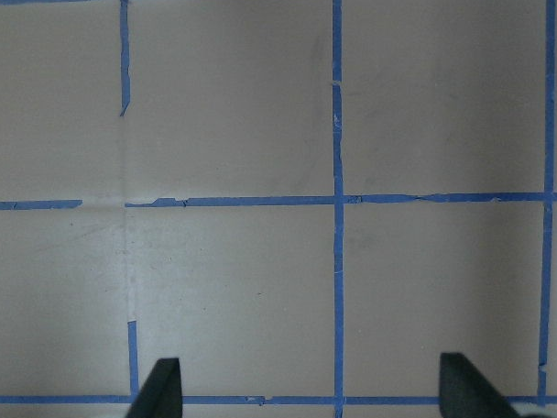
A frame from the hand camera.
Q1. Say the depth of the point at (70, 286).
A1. 511 mm.

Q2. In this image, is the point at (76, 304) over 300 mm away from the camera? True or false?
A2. True.

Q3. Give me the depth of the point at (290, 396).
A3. 510 mm.

